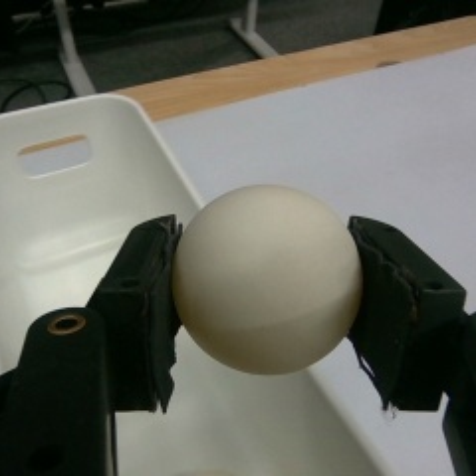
the ball near (266, 268) distance from viewpoint: 84mm
the ball near (266, 268) breadth: 40mm
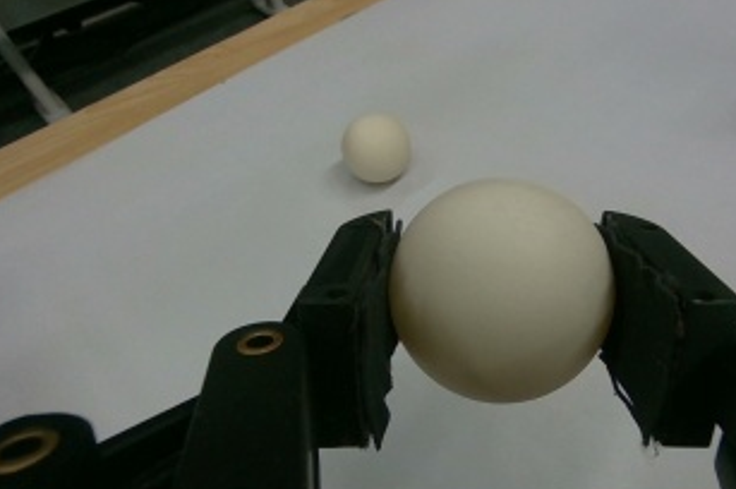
the white ball near (375, 137) distance from viewpoint: 285mm
the white ball near (375, 137) breadth: 37mm
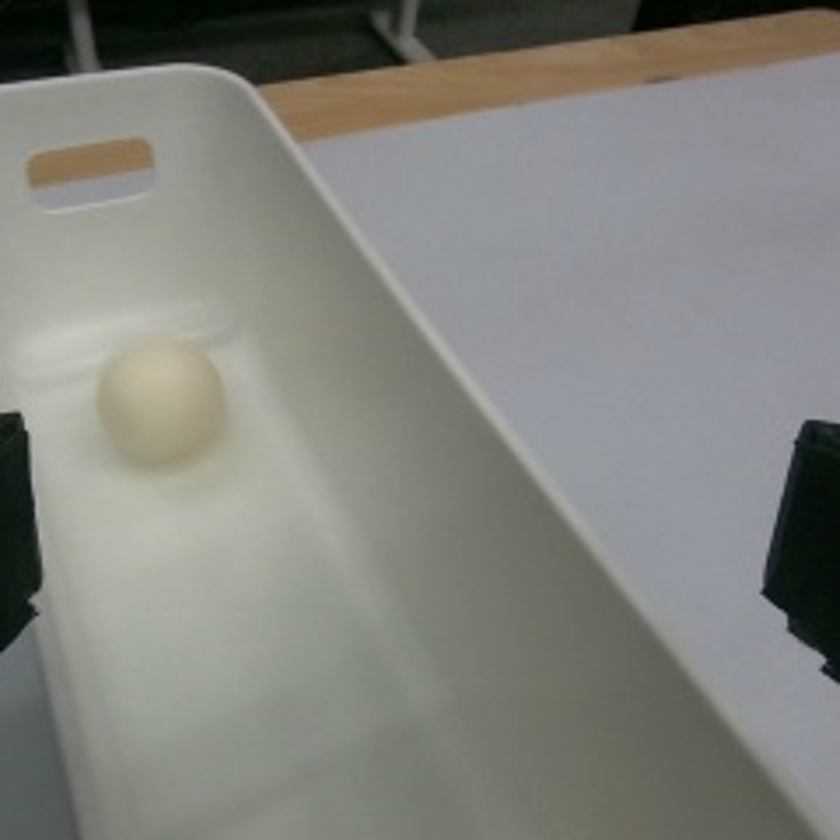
the white plastic bin near (355, 656) distance from viewpoint: 216mm
the small cream ball near (159, 397) breadth: 40mm
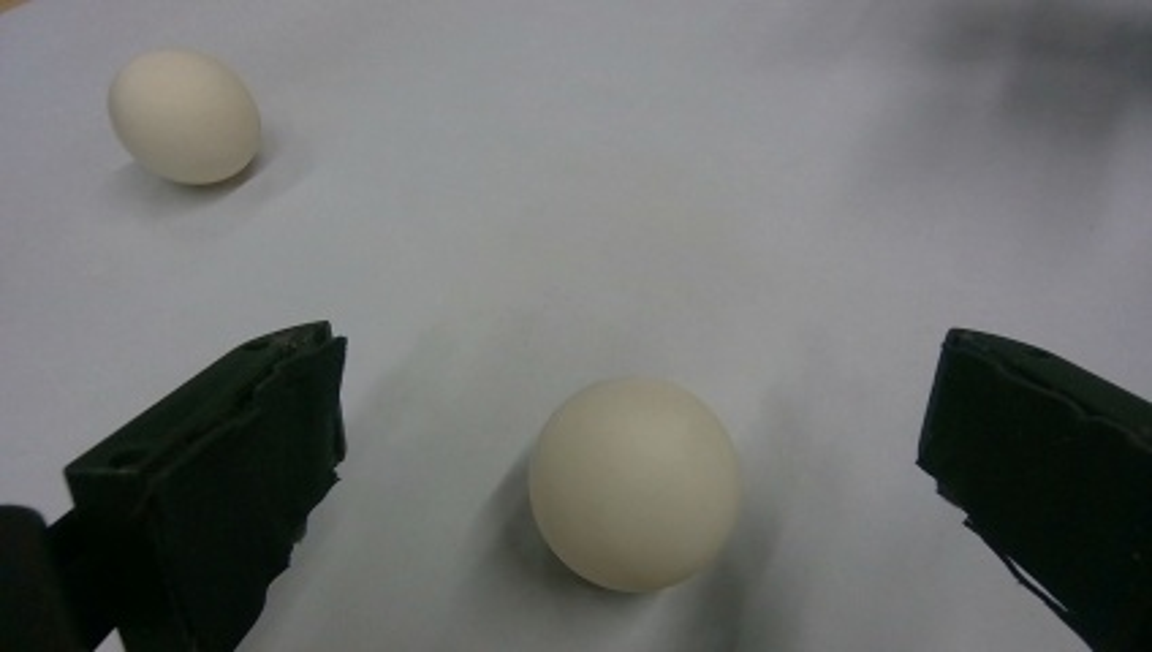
the white ball near (634, 468) distance from viewpoint: 96mm
